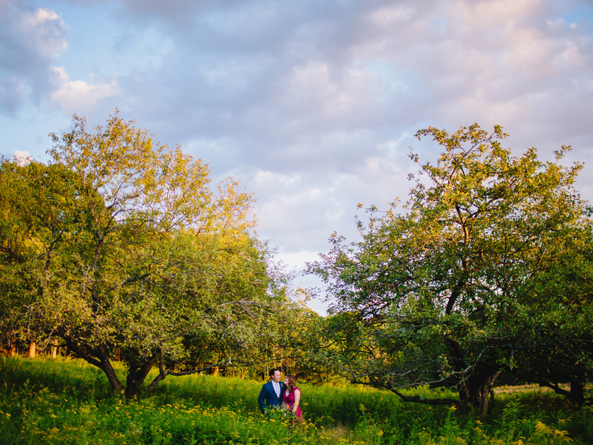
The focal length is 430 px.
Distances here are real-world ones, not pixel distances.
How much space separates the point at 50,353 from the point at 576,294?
28247 mm

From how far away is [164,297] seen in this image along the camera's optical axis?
13352 millimetres

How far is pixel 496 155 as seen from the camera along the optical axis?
12915 millimetres

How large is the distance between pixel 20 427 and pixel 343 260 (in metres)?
9.02

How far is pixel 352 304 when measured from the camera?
13.1 meters

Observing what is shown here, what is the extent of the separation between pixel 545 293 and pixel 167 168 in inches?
469

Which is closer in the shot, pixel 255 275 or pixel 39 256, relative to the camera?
pixel 39 256

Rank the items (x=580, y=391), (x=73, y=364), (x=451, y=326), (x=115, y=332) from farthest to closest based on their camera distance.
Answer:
(x=73, y=364)
(x=580, y=391)
(x=115, y=332)
(x=451, y=326)

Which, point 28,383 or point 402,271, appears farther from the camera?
point 28,383

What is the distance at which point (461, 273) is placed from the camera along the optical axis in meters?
11.6

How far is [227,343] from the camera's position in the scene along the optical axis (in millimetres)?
14391

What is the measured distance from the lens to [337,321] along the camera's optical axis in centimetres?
1333

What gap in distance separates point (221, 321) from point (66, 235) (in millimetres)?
5393

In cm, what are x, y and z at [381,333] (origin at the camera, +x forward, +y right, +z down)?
(1154, 227, 297)

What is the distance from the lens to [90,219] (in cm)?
1382

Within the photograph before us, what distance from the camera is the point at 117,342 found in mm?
12058

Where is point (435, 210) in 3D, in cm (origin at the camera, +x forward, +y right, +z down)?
(1181, 378, -33)

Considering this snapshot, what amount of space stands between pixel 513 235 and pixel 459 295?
2.18 m

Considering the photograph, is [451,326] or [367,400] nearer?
[451,326]

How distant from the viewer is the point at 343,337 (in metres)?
13.7

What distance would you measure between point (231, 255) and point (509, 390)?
23.8 m

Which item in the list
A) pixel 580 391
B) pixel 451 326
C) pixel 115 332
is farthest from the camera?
pixel 580 391

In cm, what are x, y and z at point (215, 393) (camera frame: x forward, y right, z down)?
(1675, -314, 662)
